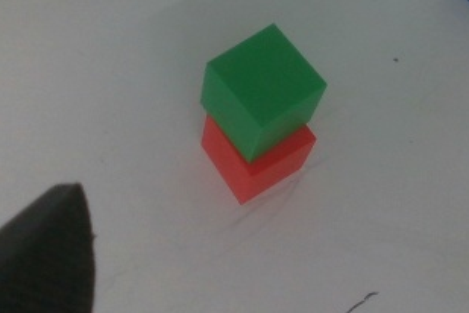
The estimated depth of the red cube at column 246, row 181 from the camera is 16.8in.
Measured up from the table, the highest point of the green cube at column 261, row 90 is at 4.5in.
